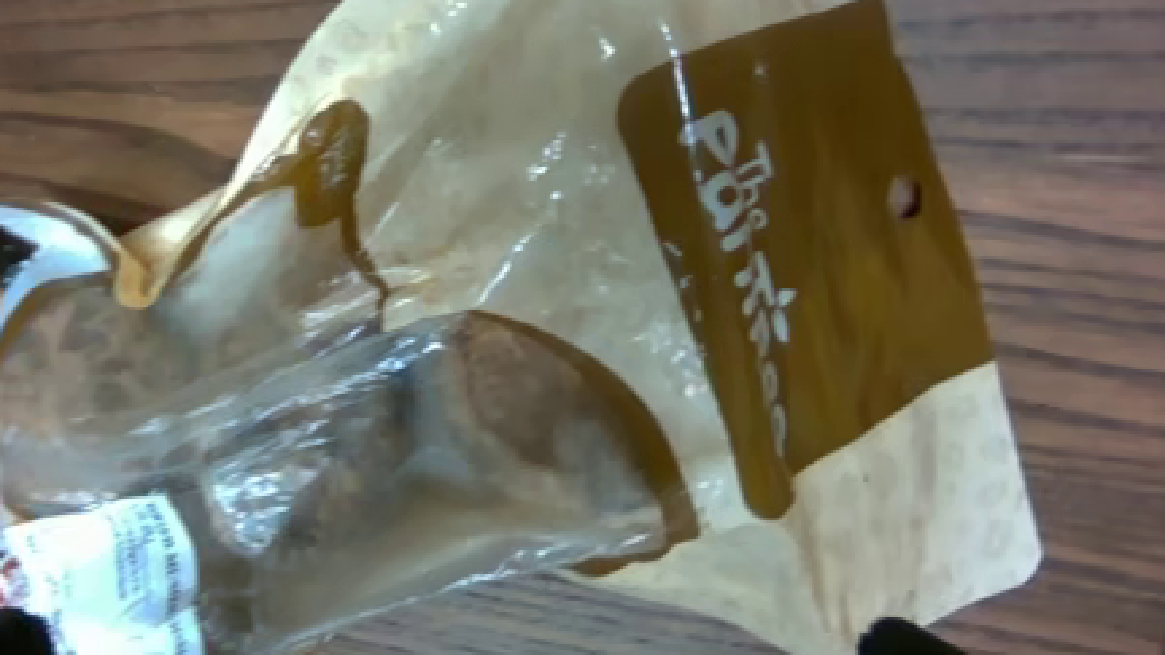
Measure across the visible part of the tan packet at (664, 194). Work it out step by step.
Physical span ≈ 13.5 cm
Opposite edges: (344, 4), (998, 392)
Apparent span = √((998 - 344)² + (392 - 4)²) = 760 px
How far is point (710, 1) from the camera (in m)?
0.126
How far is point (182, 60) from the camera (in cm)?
17.6
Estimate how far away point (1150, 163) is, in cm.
14.6
